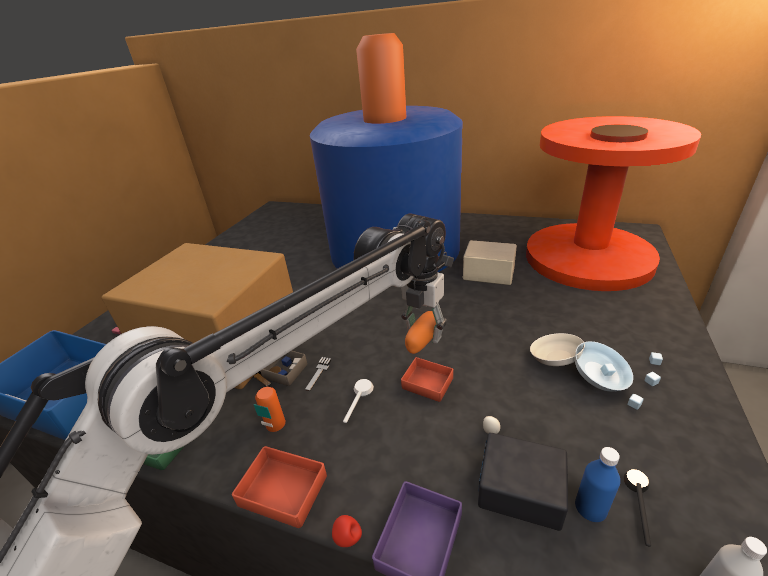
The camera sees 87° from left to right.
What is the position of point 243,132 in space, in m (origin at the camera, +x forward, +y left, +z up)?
(2.529, 0.876, 0.969)

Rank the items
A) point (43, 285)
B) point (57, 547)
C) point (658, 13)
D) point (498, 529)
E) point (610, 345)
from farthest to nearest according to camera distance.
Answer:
point (43, 285), point (658, 13), point (610, 345), point (498, 529), point (57, 547)

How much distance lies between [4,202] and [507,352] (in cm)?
226.2

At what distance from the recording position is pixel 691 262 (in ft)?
6.754

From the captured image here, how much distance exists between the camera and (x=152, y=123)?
2.479 m

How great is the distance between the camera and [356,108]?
2208mm

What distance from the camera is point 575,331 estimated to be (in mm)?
1406

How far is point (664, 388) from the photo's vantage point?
1.171 meters

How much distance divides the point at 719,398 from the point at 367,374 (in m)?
1.004

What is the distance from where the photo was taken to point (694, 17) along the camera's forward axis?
157.2 cm

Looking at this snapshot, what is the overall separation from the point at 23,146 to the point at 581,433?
2552 millimetres

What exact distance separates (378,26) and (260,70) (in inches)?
29.10

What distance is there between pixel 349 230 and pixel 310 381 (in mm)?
668

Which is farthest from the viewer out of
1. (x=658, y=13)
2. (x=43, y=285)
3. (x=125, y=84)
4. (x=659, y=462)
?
(x=125, y=84)

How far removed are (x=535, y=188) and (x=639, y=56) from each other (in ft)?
2.217

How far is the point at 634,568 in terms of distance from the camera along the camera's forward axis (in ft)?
2.652

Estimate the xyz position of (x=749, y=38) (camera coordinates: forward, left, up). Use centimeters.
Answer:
(155.2, -139.9, 95.5)

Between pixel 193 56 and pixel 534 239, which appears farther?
pixel 193 56

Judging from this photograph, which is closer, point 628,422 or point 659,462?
point 659,462

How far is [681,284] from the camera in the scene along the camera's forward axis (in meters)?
1.582

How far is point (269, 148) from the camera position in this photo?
8.295 ft

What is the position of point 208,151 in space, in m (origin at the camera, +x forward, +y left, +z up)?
(2.698, 1.167, 0.908)

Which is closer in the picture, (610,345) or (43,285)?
(610,345)
